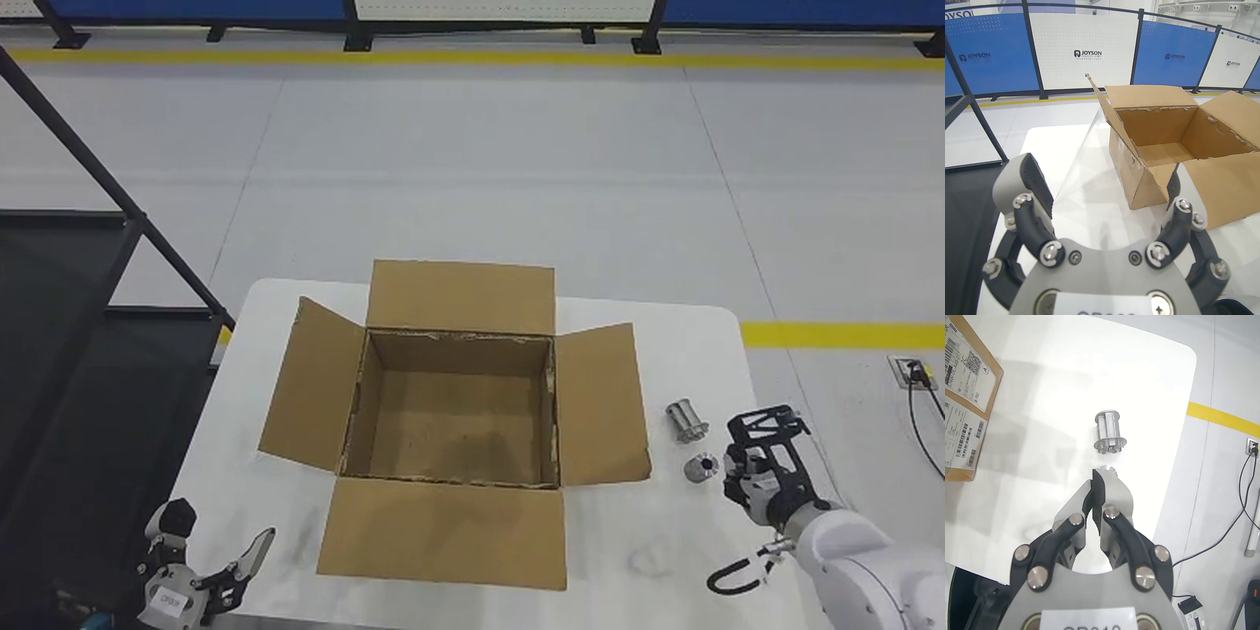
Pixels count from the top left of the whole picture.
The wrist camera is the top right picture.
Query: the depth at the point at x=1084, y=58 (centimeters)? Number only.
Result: 214
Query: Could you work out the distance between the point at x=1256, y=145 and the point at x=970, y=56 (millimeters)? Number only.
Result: 2853
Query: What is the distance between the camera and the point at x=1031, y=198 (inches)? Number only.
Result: 3
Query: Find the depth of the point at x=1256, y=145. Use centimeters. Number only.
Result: 31
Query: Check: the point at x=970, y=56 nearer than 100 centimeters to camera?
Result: no
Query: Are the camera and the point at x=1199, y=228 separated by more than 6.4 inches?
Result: no
